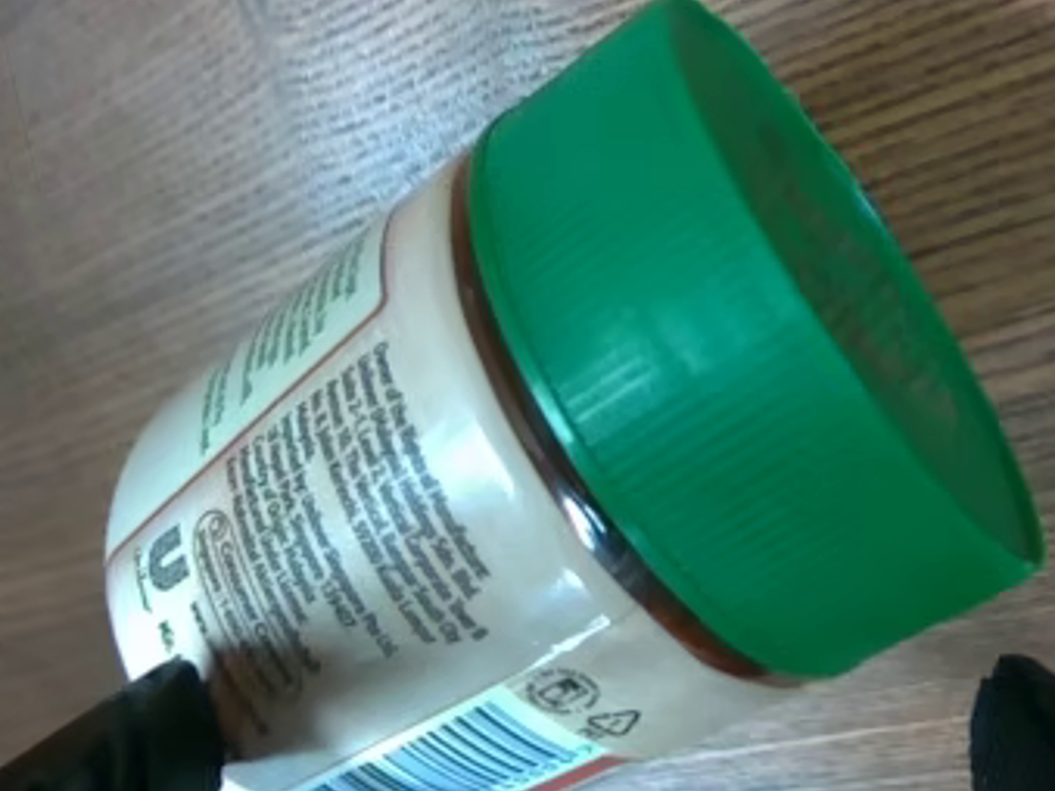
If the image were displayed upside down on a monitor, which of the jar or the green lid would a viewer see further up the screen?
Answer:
The jar.
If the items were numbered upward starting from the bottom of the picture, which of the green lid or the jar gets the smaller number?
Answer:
The jar.
